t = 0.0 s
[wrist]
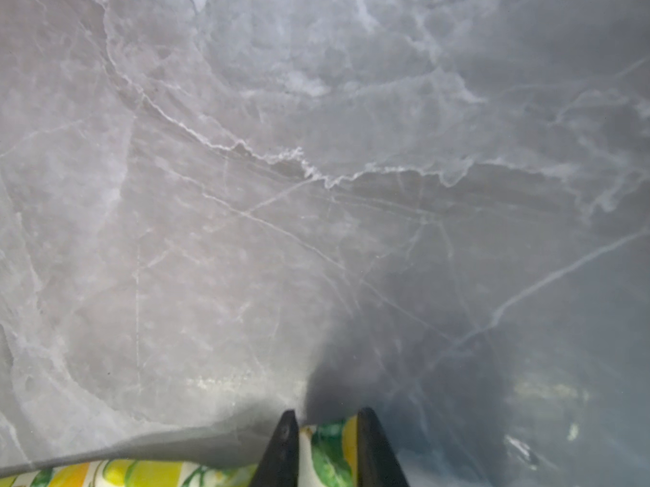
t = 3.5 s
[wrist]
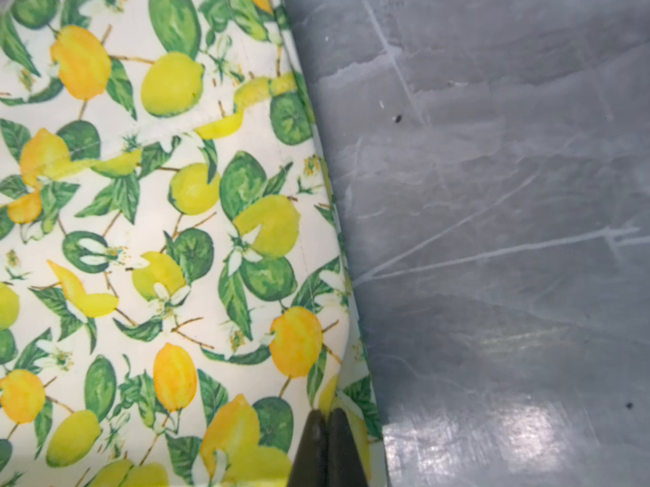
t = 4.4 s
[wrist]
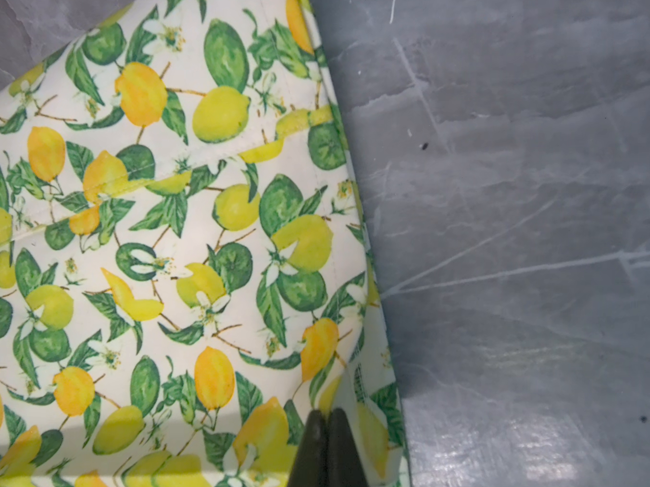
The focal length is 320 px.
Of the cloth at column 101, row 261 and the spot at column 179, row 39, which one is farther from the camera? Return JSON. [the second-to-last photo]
{"result": "cloth at column 101, row 261"}
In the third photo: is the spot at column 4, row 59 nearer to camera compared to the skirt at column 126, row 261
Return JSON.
{"result": false}
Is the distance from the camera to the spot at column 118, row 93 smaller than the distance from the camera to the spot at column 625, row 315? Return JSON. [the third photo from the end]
{"result": false}
